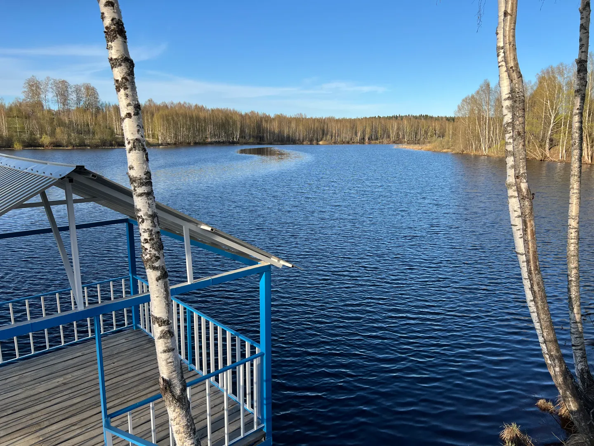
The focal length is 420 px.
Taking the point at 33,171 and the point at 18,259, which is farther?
the point at 18,259

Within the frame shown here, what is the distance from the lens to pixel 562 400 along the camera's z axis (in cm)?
819

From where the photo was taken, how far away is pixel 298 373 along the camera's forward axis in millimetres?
10070

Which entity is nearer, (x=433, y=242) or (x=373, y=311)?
(x=373, y=311)

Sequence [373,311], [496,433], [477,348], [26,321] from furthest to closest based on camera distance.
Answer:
[373,311] > [477,348] > [496,433] > [26,321]

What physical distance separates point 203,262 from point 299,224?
312 inches

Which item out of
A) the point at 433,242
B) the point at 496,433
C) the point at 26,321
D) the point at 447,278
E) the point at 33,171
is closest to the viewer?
the point at 26,321

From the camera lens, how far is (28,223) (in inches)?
953

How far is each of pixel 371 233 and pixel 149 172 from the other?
64.4 feet

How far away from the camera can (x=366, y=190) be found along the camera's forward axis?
37531 mm

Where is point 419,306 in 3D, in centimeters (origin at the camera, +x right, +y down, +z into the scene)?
(399, 271, 1358)

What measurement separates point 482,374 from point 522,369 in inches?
42.2

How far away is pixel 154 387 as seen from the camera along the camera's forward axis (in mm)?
6844

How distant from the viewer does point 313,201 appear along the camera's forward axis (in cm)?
3206

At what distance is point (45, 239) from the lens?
68.2 feet

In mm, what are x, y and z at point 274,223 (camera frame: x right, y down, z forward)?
(-1328, 37, 24578)

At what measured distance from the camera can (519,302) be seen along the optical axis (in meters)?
13.8

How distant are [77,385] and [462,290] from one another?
12421 mm

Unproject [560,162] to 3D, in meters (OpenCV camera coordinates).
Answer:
(33.61, -7.75, 53.00)

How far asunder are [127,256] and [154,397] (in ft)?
50.6

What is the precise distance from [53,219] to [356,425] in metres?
6.72

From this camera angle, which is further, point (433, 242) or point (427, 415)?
point (433, 242)

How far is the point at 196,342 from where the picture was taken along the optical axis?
689 centimetres
